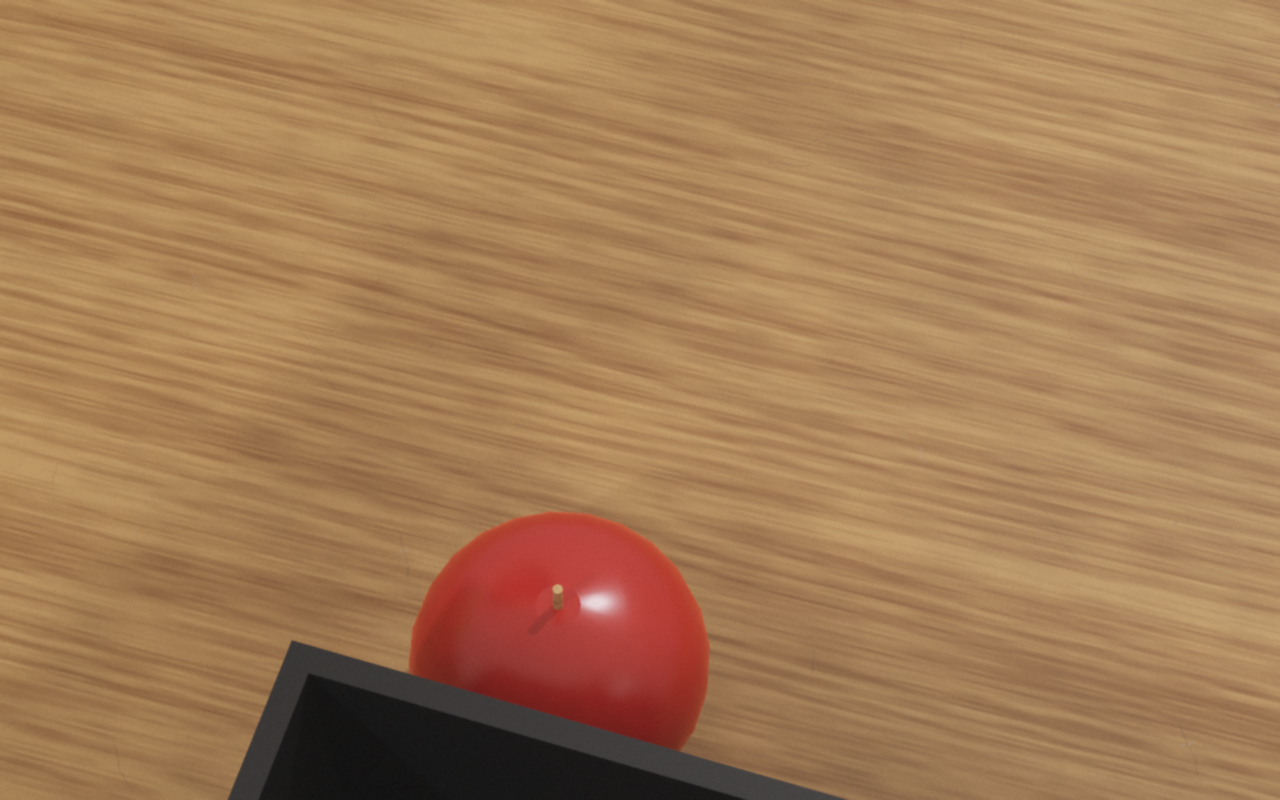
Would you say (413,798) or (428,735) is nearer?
(428,735)

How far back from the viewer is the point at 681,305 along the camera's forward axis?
706mm

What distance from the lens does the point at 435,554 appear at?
2.173 feet

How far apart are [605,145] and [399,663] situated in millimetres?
191

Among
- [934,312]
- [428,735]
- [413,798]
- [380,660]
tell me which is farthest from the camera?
[934,312]

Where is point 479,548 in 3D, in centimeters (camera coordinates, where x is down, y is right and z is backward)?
(3.9, -4.2, -59.4)

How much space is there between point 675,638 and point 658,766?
80mm

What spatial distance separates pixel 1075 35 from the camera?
29.95 inches

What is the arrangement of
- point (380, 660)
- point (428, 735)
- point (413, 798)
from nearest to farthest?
point (428, 735), point (413, 798), point (380, 660)

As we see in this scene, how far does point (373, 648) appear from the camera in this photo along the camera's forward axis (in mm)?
647

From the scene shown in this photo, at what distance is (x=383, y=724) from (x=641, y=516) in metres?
0.157

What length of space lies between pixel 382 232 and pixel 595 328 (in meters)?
0.077

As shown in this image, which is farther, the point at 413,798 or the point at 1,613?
the point at 1,613

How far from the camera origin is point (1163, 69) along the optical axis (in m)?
0.754

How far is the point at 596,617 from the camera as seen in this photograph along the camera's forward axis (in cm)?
57.4

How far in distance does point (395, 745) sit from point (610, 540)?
85 millimetres

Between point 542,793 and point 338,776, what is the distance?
0.065 m

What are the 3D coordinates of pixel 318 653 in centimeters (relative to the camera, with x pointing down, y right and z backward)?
(5.8, -7.4, -51.8)

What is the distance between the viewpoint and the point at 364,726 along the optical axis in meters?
0.536

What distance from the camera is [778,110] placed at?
74.3 cm

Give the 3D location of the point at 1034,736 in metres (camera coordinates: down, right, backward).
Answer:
(0.096, 0.112, -0.638)

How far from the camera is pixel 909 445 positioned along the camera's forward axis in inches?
26.89

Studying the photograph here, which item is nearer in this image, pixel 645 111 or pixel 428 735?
pixel 428 735
